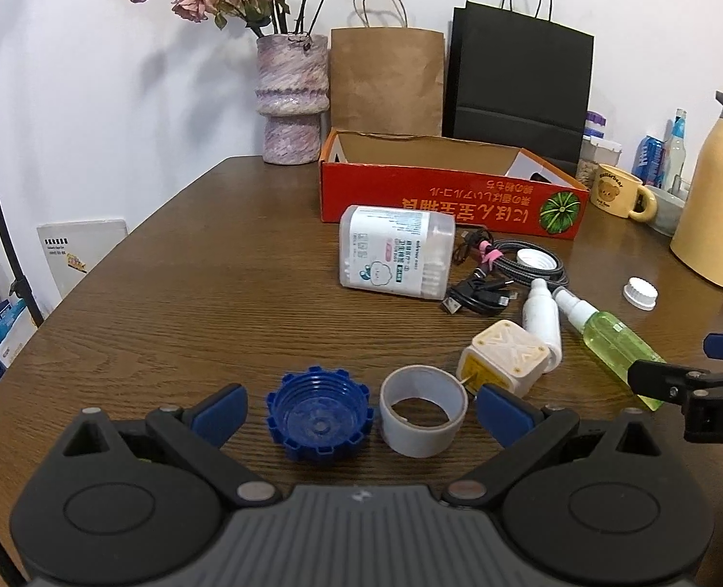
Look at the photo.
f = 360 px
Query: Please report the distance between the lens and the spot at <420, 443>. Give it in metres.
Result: About 0.161 m from the camera.
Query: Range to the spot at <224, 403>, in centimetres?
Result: Estimated at 11.8 cm.
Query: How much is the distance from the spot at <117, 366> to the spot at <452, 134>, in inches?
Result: Straight line: 23.2 in.
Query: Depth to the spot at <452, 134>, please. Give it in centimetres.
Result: Its depth is about 56.8 cm.
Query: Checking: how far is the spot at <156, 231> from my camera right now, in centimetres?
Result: The spot at <156, 231> sits about 38.0 cm away.
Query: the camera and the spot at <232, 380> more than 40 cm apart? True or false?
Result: False
